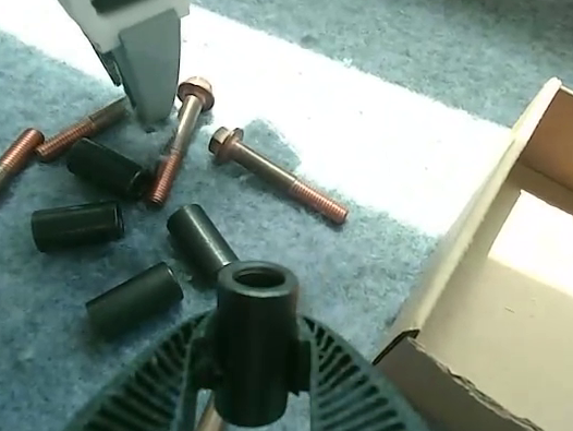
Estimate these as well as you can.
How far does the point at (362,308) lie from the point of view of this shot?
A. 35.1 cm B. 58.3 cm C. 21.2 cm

C.

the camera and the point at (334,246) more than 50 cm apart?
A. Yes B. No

B.

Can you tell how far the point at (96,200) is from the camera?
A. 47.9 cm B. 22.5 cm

B.

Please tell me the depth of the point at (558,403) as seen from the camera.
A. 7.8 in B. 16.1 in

A.

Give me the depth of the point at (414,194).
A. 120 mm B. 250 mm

B.

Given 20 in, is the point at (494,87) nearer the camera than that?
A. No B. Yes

B.

